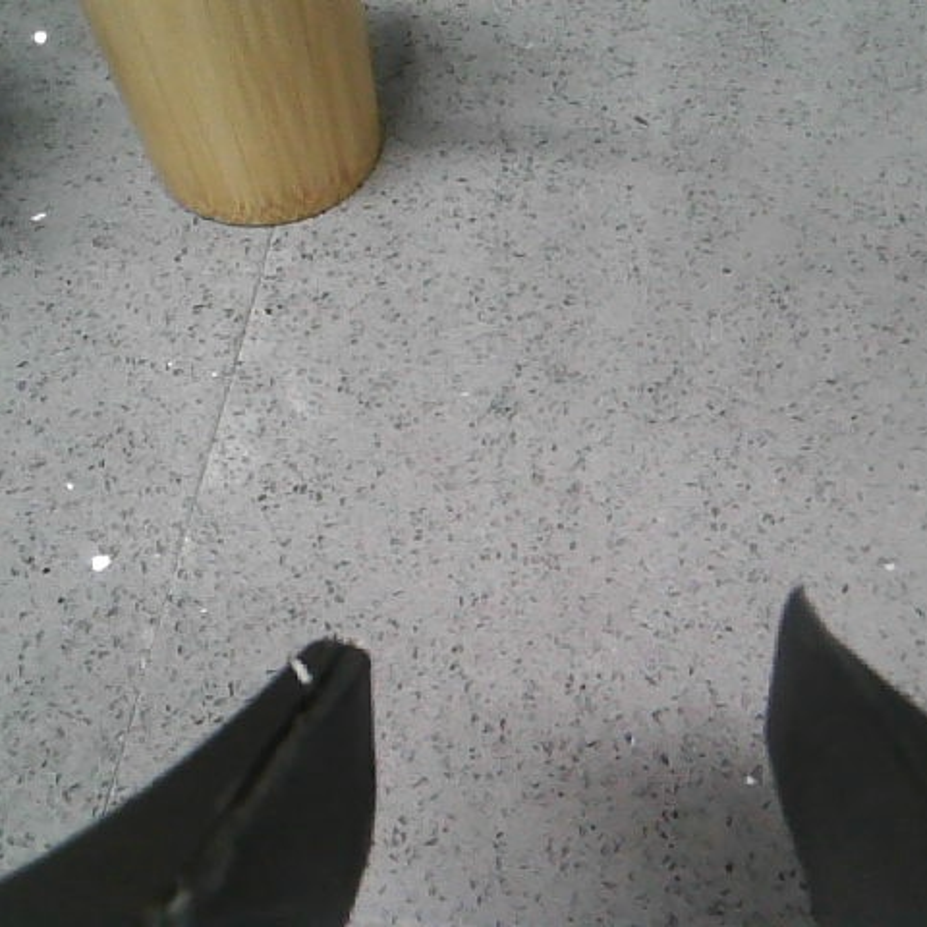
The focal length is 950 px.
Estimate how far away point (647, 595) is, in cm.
26.4
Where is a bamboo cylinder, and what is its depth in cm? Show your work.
Location: (248, 95)
Opposite edges: (130, 112), (375, 112)
Apparent size = 375 - 130 = 245 px
Physical size ~ 7.6 cm
Distance from the camera = focal length * physical size / apparent size = 950 * 7.6 / 245 = 29.5 cm
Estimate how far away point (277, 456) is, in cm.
28.3
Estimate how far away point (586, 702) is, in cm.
25.0
